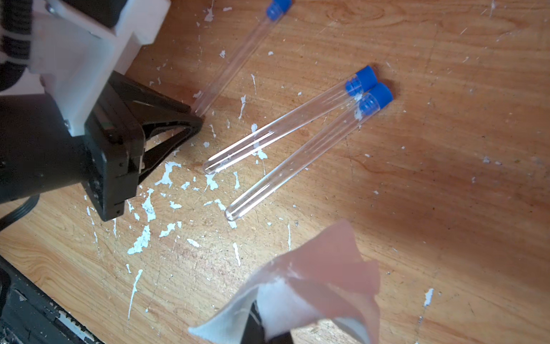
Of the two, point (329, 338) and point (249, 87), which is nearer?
point (329, 338)

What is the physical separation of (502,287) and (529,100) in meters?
0.116

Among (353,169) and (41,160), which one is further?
(353,169)

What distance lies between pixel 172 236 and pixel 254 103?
0.148 m

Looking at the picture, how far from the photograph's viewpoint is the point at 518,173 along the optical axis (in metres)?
0.164

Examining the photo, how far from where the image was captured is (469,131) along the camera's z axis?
174 millimetres

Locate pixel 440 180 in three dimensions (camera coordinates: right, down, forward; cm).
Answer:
(11.8, 0.6, 17.6)

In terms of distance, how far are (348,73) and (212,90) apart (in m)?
0.128

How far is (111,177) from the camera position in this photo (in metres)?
0.145

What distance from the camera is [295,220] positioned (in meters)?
0.204

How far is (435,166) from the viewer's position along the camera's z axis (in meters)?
0.178

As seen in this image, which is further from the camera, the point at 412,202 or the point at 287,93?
the point at 287,93

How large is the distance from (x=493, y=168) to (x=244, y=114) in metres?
0.192

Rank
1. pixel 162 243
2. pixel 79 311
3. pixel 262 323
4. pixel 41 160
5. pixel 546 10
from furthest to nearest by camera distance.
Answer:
1. pixel 79 311
2. pixel 162 243
3. pixel 546 10
4. pixel 41 160
5. pixel 262 323

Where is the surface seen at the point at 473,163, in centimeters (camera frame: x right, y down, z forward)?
(13.7, -0.5, 17.1)

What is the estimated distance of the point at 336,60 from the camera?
8.09 inches

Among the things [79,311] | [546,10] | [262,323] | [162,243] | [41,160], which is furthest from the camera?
[79,311]

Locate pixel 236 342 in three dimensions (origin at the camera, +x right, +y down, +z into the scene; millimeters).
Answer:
(-15, 62, 93)

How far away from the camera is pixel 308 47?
0.213m

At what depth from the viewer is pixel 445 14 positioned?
0.184 m

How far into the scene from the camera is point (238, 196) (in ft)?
0.726

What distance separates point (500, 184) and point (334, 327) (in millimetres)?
150

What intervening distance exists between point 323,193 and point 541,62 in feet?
0.536
